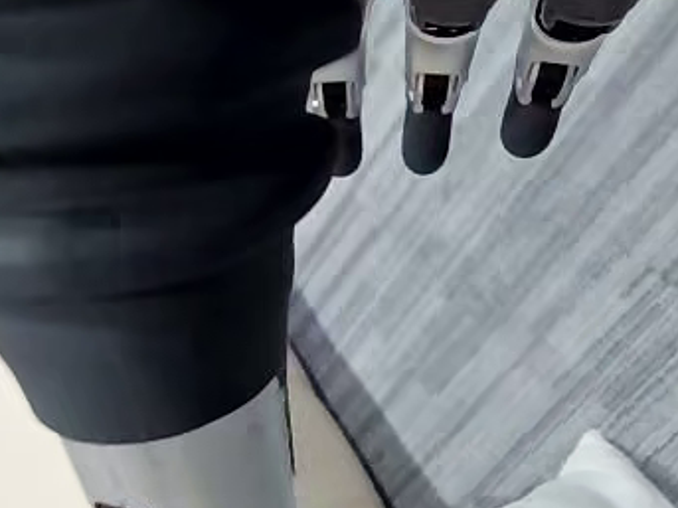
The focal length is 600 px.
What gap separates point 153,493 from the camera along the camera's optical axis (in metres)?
0.064

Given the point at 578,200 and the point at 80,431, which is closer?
the point at 80,431

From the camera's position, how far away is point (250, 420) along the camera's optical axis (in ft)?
0.215

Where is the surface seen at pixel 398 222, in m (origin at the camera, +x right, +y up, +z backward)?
(0.079, 0.041, -0.789)

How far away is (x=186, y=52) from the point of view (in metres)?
0.049

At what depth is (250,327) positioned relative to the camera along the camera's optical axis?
0.203 feet

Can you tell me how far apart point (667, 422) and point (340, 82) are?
1.606ft

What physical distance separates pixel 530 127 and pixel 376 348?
2.004ft

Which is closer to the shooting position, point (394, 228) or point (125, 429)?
point (125, 429)

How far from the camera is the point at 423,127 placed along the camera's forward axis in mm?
174

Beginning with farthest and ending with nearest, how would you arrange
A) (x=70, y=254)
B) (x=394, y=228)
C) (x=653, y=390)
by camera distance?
(x=394, y=228), (x=653, y=390), (x=70, y=254)

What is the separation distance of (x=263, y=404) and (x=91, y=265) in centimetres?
2.5

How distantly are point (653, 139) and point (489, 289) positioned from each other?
22.4 cm

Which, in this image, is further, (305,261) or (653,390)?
(305,261)

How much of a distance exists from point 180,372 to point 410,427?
2.171 feet

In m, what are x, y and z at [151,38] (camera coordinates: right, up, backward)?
(-0.014, 0.017, -0.048)

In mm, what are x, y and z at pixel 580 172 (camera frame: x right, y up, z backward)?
(258, 86, -637)

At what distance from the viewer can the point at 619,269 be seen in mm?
578

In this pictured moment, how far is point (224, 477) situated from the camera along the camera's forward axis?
6.6 cm

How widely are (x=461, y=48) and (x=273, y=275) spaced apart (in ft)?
0.351

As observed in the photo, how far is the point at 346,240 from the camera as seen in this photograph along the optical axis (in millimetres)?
845

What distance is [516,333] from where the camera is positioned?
632mm

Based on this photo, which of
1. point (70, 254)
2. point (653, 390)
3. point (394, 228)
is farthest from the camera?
point (394, 228)
